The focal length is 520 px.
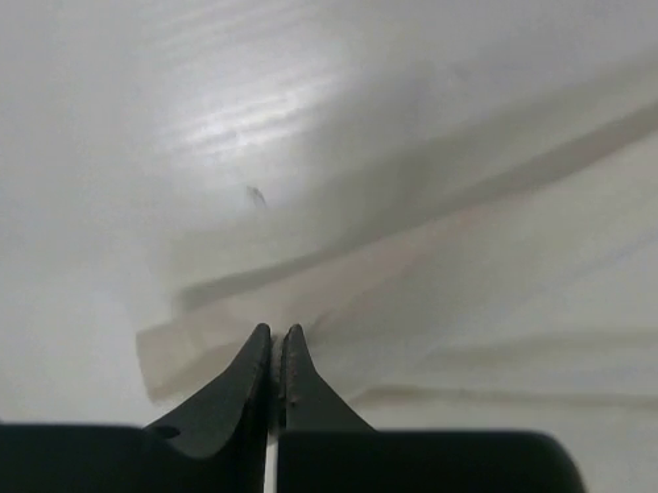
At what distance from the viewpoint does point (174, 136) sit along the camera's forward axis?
180 millimetres

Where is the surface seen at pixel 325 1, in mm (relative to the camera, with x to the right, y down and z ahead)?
(-1, -75, 162)

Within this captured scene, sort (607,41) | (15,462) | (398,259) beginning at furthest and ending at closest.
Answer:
(398,259) > (607,41) > (15,462)

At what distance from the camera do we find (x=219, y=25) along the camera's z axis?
167 millimetres

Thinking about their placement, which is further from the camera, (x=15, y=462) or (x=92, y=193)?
(x=92, y=193)

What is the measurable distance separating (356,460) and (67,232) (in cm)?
19.6

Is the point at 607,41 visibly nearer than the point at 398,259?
Yes

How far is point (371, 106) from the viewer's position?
0.561 feet

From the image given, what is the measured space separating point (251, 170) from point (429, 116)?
6.2cm

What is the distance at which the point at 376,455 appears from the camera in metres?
0.03

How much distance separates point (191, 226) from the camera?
0.19m

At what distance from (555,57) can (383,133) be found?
0.06 m

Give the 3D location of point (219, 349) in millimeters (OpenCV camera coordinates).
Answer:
(-45, 42, 207)

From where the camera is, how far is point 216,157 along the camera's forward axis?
0.18 m

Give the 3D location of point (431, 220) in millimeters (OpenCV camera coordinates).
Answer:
(35, -9, 181)

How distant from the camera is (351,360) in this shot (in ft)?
0.67

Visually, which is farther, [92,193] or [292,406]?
[92,193]

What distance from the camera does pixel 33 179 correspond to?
0.19 meters

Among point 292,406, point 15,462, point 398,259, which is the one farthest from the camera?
point 398,259

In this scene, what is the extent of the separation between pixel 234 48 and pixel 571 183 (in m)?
0.12

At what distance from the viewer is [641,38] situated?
15.8 centimetres

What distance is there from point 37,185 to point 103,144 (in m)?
0.03

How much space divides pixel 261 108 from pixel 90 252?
0.293 feet
